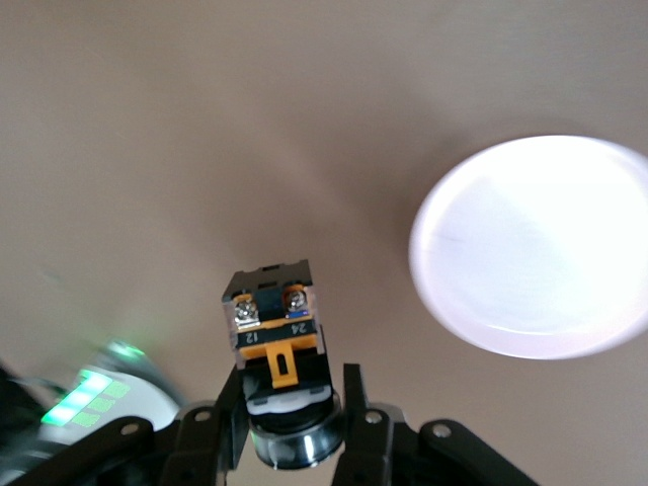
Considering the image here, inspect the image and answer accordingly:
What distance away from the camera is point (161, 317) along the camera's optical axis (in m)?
0.467

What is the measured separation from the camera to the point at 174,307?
45.4cm

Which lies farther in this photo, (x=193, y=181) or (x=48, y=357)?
(x=48, y=357)

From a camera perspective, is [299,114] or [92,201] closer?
[299,114]

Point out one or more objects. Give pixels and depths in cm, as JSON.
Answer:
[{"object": "switch", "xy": [274, 322], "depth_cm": 12.4}, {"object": "white plate", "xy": [532, 248], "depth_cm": 30.9}]

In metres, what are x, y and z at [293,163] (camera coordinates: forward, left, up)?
(0.348, 0.030, 0.072)

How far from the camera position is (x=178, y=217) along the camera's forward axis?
1.332 ft

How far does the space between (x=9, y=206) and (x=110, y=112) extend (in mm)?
214

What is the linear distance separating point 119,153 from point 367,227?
264 millimetres

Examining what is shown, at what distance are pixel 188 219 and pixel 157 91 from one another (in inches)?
4.89

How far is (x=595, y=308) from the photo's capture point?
30.9 cm

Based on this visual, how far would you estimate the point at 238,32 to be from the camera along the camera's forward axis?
321 mm

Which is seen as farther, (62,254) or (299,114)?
(62,254)

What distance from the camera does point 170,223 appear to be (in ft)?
1.351

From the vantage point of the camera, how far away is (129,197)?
1.365 feet

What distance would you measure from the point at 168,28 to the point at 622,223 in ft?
1.297

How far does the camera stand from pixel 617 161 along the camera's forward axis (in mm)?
265

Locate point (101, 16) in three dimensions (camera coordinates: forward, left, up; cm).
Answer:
(35.0, 20.3, 20.6)
